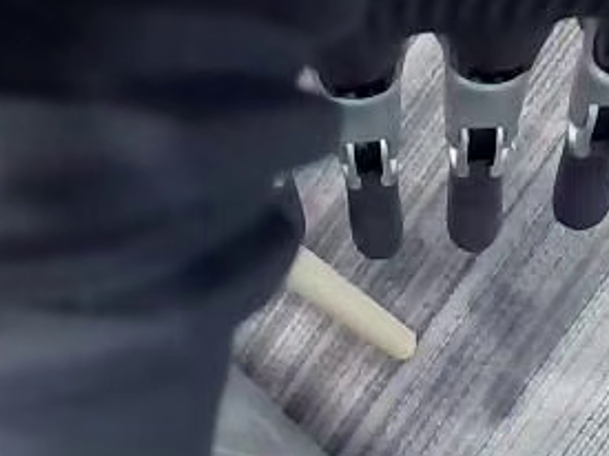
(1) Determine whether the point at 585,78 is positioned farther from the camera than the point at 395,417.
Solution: Nope.
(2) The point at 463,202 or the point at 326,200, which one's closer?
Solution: The point at 463,202.
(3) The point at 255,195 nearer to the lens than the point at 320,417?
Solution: Yep.
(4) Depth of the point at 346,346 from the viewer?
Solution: 19.6 in.
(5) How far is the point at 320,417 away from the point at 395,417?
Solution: 2.4 in.
